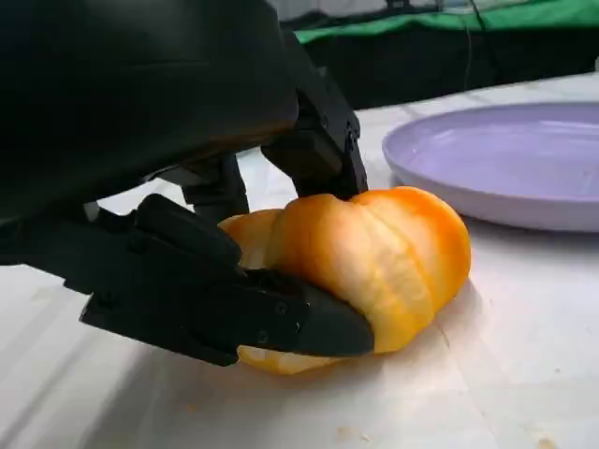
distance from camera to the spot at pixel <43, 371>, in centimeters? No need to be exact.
It's 14 cm away.
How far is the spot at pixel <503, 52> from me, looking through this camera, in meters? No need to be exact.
Estimated at 0.78 m.
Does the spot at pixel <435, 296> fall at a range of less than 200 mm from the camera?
yes
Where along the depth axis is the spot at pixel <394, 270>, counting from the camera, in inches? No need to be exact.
Maybe 4 in.
